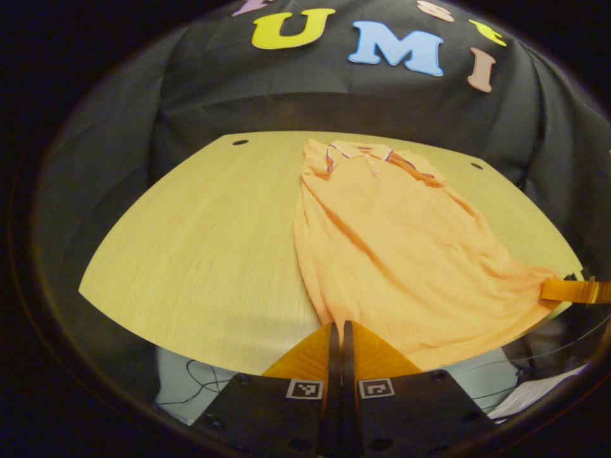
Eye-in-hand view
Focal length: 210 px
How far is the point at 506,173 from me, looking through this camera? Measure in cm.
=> 63.1 cm
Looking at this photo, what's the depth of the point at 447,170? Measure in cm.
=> 47.0 cm
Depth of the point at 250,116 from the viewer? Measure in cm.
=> 73.6 cm
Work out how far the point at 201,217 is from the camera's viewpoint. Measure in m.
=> 0.331 m
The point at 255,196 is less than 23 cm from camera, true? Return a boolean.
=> false
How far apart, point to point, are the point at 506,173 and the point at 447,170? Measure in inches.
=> 26.2 in
